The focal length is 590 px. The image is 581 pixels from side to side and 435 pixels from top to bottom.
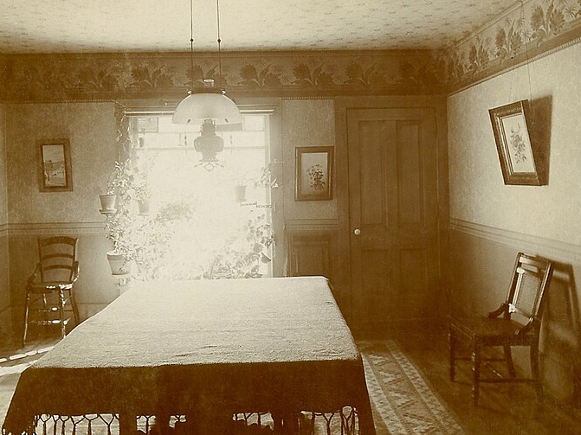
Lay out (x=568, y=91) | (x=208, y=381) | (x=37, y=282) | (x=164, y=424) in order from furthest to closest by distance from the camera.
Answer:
(x=37, y=282) > (x=568, y=91) > (x=164, y=424) > (x=208, y=381)

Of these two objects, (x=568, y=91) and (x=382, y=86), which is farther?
(x=382, y=86)

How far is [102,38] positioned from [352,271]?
3.70 metres

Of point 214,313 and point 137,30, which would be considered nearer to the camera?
point 214,313

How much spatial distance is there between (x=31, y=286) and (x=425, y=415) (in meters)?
4.27

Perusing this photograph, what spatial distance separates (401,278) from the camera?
22.7 ft

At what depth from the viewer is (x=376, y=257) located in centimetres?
688

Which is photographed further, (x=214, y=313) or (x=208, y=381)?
(x=214, y=313)

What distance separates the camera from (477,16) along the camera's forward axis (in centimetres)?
538

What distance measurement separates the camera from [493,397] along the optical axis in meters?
4.62

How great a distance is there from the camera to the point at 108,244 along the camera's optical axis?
6744 millimetres

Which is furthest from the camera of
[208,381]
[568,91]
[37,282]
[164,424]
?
[37,282]

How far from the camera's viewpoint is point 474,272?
6.11m

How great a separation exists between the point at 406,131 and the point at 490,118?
170 cm

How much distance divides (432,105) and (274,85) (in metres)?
1.84

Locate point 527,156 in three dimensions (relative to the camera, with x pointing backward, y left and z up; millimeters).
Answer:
(-4738, -1892, 484)

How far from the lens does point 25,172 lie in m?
6.69

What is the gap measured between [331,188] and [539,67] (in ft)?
9.00

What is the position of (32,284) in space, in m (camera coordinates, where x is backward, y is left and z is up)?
(-6.25, 2.76, -0.72)

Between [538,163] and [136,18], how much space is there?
3.62 m

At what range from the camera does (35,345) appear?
20.6ft

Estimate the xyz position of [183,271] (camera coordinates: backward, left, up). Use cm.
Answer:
(-661, 121, -61)

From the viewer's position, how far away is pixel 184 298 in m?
4.11
